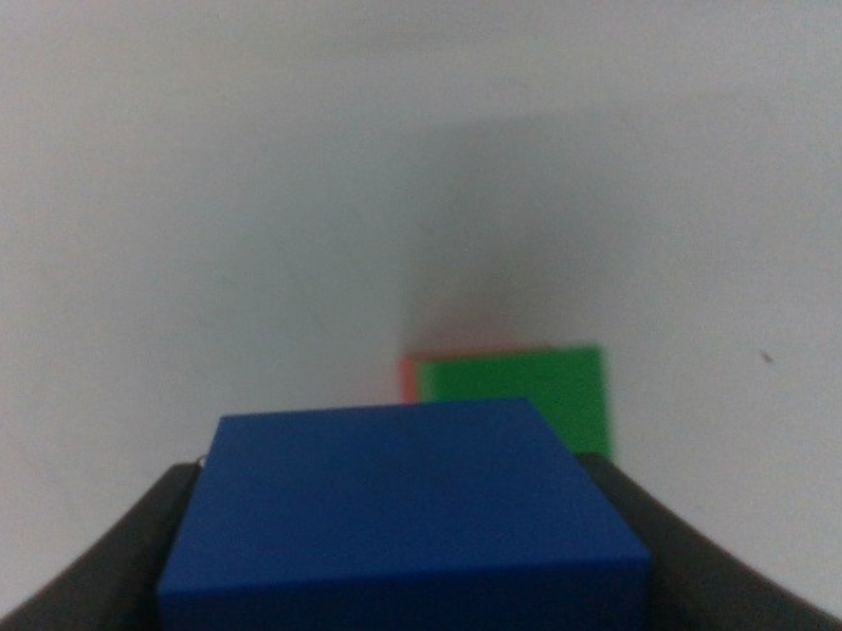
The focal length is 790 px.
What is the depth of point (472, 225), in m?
0.326
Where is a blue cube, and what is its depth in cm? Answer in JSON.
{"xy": [420, 517], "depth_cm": 12.4}
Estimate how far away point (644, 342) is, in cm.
32.6
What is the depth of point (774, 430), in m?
0.326
